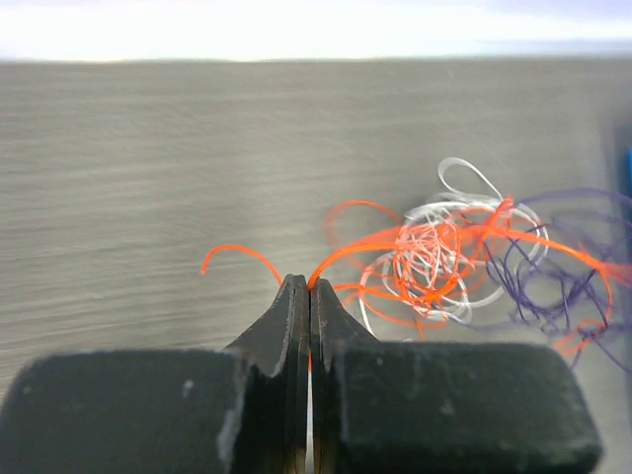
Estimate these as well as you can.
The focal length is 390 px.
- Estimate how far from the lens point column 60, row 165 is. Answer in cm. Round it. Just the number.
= 35
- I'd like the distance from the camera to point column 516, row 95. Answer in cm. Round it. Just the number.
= 45
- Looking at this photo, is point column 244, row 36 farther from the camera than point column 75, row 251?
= Yes
